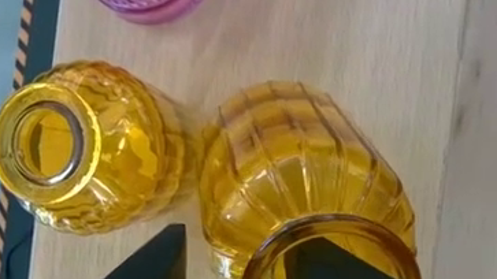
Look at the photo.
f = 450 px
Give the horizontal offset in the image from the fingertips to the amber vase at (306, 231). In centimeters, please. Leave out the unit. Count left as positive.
-1.3
